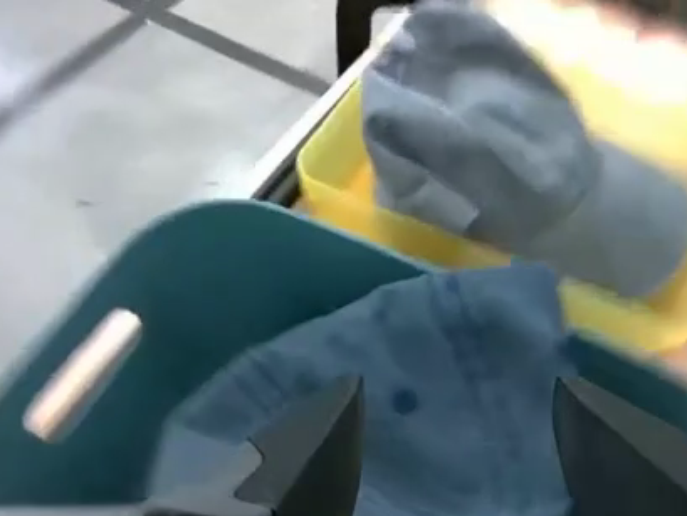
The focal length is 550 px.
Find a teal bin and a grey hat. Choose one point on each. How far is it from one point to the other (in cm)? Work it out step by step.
Teal bin: at (235, 269), depth ≈ 25.4 cm
Grey hat: at (492, 167), depth ≈ 30.7 cm
Offset across the image ≈ 14.1 cm
Depth offset = 30.7 - 25.4 = 5.3 cm
Distance = √(offset across the image² + depth offset²) = √(14.1² + 5.3²) = 15.1 cm
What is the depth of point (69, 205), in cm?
138.3
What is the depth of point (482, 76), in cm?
34.5
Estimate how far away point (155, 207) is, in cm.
140.8
